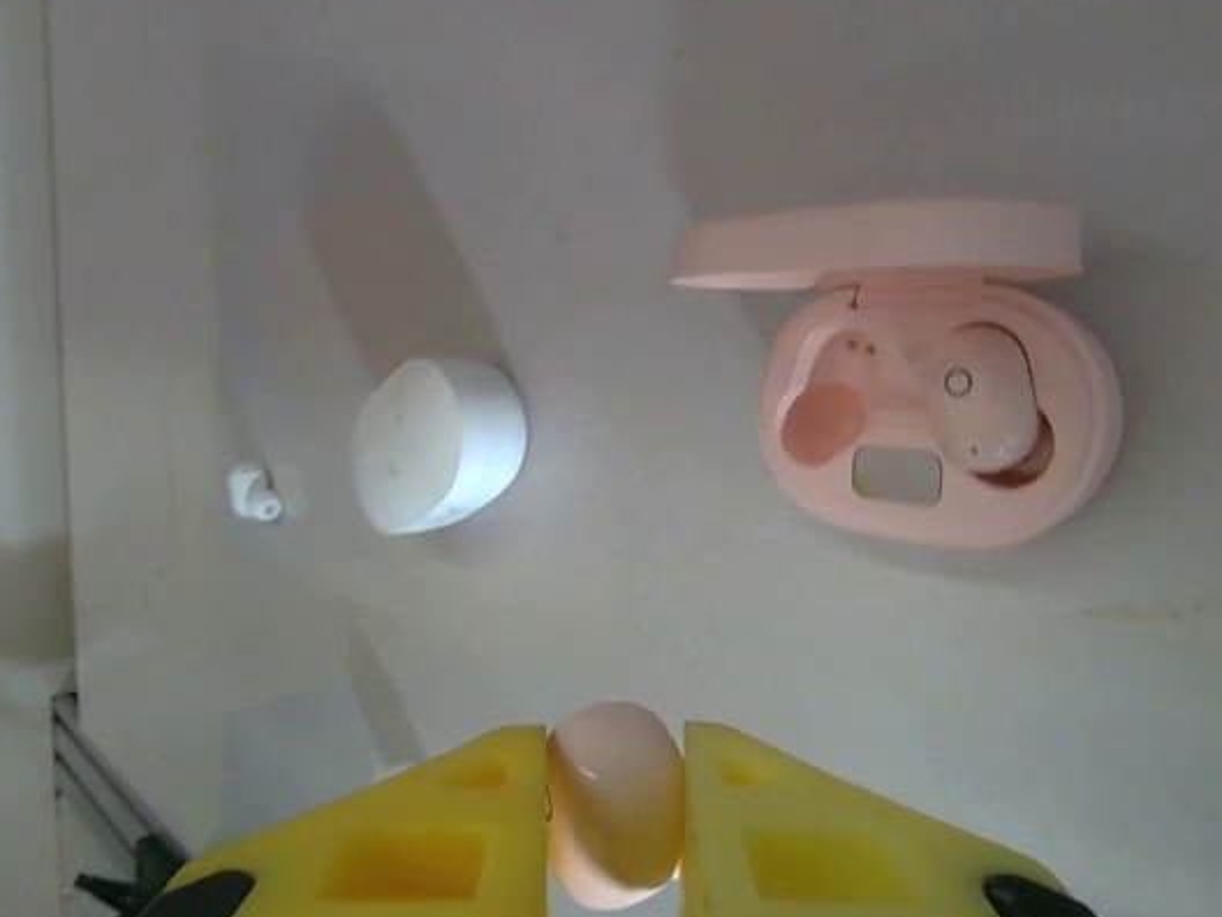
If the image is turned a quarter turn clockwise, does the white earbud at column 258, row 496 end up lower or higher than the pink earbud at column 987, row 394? Higher.
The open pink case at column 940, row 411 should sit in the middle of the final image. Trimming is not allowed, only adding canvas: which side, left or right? Right.
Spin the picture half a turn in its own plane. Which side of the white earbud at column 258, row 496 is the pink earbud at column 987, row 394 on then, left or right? Left.
